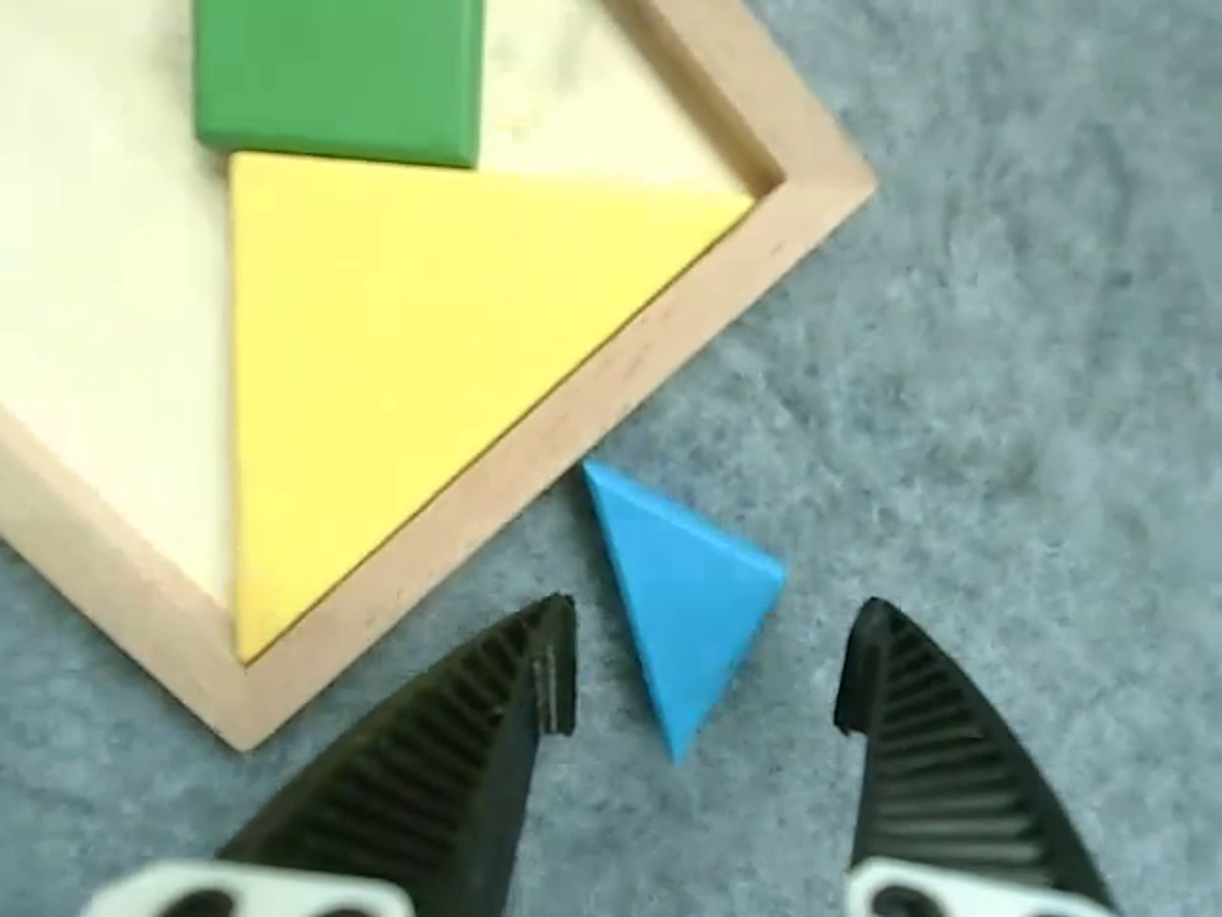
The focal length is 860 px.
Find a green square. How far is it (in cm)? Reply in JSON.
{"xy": [316, 77], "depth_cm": 10.7}
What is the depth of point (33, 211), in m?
0.11
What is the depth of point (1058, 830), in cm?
8.1
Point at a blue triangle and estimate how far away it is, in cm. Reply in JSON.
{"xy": [697, 587], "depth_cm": 12.5}
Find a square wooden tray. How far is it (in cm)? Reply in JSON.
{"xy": [62, 526], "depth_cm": 11.6}
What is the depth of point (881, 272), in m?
0.13
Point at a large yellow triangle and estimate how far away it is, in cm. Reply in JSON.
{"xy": [413, 304], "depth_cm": 11.4}
